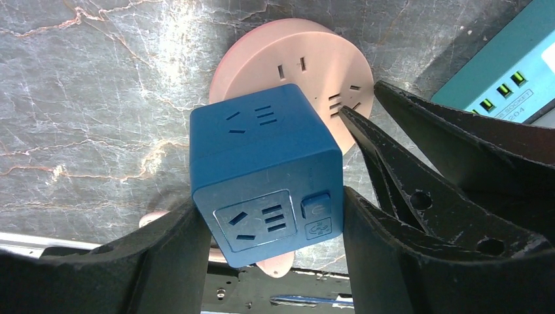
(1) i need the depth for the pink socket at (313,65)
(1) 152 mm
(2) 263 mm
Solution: 1
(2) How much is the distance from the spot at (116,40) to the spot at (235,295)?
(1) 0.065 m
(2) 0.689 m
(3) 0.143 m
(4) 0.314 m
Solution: 4
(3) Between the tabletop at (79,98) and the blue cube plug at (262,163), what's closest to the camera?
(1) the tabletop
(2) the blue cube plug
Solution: 2
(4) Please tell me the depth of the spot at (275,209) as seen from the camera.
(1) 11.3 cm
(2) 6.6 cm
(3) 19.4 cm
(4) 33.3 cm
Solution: 1
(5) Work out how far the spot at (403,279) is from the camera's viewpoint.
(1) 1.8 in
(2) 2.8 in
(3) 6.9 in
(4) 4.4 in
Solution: 2
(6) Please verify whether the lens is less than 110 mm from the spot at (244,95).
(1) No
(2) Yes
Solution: 1
